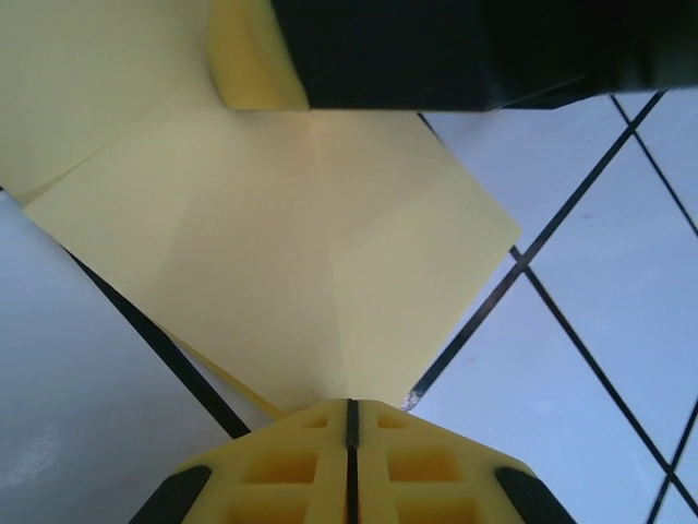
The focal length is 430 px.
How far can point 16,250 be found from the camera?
0.09 meters

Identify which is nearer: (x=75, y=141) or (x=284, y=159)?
(x=75, y=141)

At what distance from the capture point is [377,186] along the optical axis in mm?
126

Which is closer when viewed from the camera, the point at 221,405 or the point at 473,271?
the point at 221,405

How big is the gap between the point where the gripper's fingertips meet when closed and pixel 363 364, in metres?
0.02

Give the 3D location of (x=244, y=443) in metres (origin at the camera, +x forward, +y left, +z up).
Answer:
(0.071, 0.017, -0.029)

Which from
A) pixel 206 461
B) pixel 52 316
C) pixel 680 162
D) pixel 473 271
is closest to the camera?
pixel 206 461

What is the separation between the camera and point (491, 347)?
13.4 cm

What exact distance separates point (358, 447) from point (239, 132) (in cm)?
8.1

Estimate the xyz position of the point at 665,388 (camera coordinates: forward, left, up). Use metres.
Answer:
(0.167, -0.125, -0.048)

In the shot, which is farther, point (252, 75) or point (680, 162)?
point (680, 162)

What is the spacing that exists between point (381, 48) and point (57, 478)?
9.9cm

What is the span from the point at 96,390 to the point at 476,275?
10.6 cm

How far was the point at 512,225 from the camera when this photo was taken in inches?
5.76

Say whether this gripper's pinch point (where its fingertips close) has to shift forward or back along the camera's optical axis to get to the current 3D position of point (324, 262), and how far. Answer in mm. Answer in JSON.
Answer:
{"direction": "forward", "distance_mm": 21}

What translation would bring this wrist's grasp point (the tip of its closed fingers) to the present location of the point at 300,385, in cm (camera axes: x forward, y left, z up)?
(1.2, 1.3, 0.4)

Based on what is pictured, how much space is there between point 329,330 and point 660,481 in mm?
141

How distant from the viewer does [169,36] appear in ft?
0.35

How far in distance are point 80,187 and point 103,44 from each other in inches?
1.39

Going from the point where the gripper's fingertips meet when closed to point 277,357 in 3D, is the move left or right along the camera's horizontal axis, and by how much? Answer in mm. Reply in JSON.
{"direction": "left", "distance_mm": 18}

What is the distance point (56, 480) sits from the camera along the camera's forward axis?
0.269 ft

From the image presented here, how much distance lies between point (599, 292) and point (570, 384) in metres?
0.04

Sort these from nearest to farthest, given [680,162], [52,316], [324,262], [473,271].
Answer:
1. [52,316]
2. [324,262]
3. [473,271]
4. [680,162]

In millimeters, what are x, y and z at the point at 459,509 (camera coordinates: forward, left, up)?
(57, -15, -33)

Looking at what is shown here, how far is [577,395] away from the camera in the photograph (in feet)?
0.48

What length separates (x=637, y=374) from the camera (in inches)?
6.35

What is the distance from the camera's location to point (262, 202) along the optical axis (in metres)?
0.11
